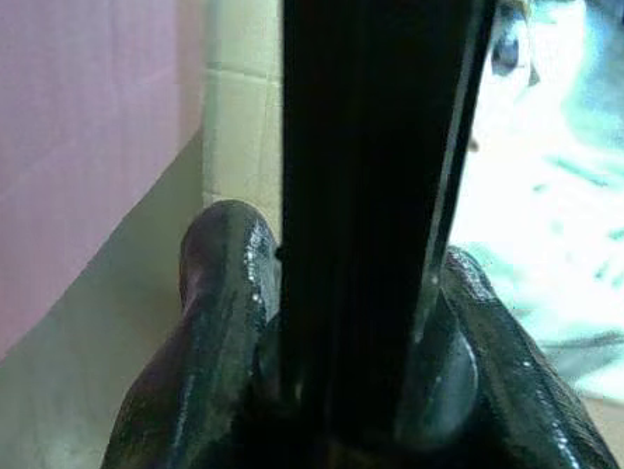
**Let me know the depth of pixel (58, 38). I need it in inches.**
16.3

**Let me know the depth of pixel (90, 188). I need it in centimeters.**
51.0

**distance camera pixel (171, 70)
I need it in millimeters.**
659

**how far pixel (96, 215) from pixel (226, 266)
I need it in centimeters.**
49.7

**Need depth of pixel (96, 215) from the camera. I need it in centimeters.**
53.4

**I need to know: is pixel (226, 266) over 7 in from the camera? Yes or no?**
No

